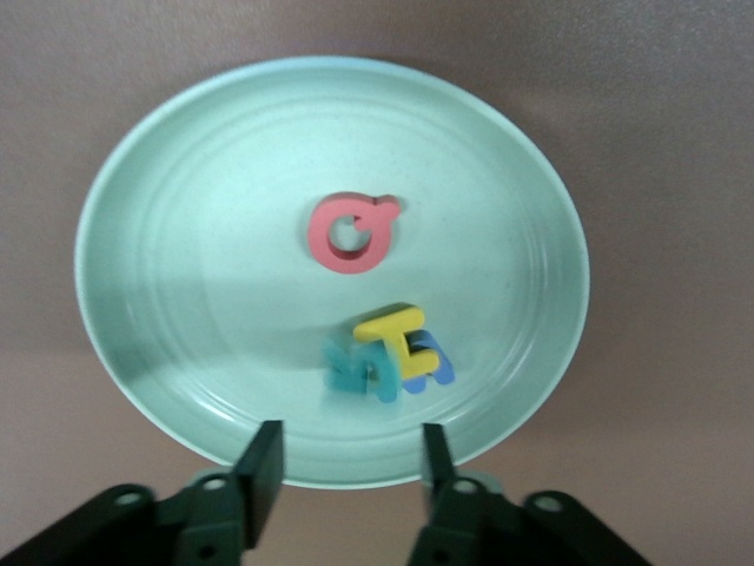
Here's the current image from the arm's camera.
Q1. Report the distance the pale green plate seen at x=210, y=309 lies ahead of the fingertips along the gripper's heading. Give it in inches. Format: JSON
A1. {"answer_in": 1.7}

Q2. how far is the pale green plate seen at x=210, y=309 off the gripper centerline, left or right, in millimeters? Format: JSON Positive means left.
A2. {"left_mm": 66}

